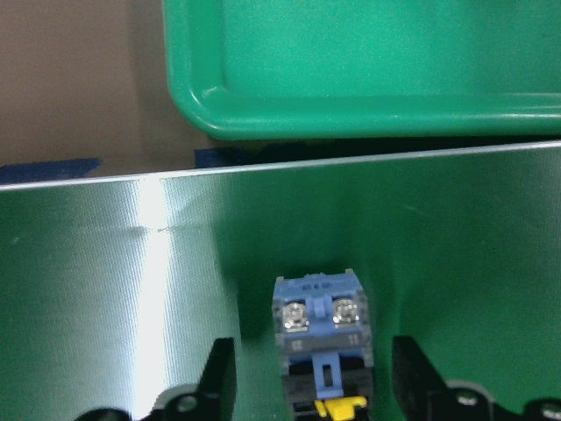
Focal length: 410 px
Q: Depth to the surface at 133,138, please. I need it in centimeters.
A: ~21.9 centimeters.
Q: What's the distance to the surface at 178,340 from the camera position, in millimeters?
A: ~160 millimeters.
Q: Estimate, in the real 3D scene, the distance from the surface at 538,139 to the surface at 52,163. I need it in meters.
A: ~0.249 meters.
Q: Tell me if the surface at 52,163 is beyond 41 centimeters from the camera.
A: No.
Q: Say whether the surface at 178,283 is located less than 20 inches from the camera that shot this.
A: Yes.
